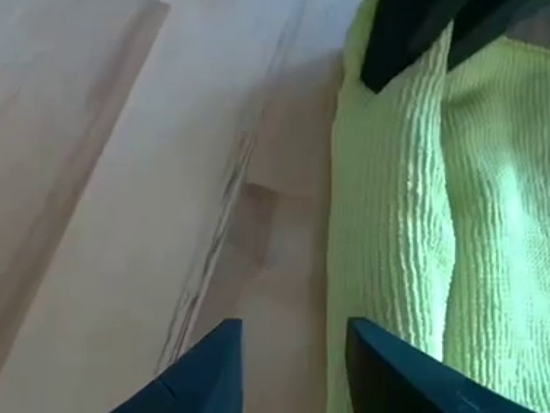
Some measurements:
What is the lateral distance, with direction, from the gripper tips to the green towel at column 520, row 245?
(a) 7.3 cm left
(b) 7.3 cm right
b
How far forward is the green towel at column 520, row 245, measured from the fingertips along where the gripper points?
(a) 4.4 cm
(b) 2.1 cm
a
